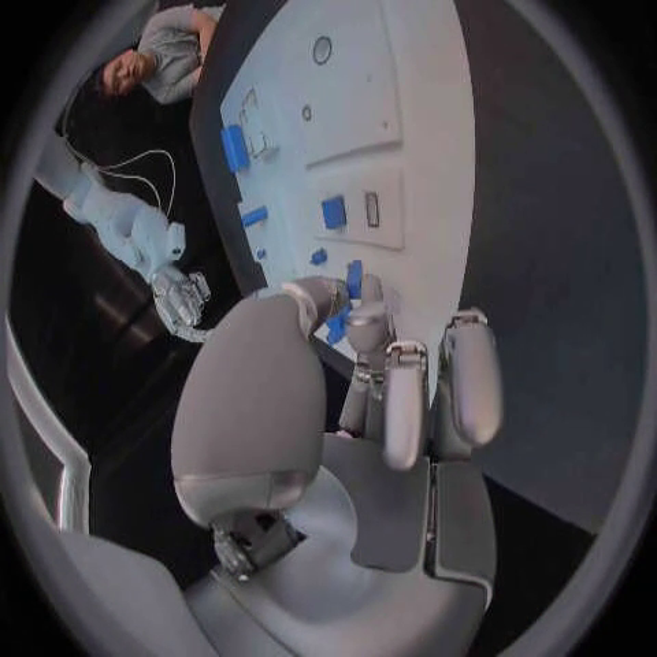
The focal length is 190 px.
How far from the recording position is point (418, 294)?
0.521ft

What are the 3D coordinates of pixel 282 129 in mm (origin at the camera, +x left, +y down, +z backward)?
(55, -183, -163)

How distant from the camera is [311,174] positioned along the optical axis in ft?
0.566

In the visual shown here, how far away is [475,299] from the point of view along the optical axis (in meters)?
0.120

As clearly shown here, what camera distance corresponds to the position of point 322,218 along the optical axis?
189 mm

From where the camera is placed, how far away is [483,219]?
0.298 feet

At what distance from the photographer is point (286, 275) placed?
1.045 ft

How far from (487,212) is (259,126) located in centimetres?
24.5

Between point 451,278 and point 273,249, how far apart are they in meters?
0.277

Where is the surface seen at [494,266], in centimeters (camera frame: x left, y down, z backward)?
(-11.6, -3.5, -9.8)

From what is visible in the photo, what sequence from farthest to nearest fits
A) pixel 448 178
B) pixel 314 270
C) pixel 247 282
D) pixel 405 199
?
pixel 247 282, pixel 314 270, pixel 405 199, pixel 448 178

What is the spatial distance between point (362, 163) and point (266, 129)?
0.131m

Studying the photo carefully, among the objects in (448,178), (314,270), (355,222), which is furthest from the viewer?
(314,270)

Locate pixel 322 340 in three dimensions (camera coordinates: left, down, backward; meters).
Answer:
(0.016, 0.018, -0.351)

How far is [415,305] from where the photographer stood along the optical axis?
0.548 ft

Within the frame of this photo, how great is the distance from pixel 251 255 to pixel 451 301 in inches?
16.89

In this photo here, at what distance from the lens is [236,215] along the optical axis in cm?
38.2

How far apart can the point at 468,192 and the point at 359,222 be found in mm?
94

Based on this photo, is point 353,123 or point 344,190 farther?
point 344,190

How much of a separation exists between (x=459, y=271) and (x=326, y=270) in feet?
0.524

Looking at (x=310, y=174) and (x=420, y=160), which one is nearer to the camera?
(x=420, y=160)

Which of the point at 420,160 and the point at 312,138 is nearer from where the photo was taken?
the point at 420,160

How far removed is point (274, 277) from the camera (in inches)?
14.25
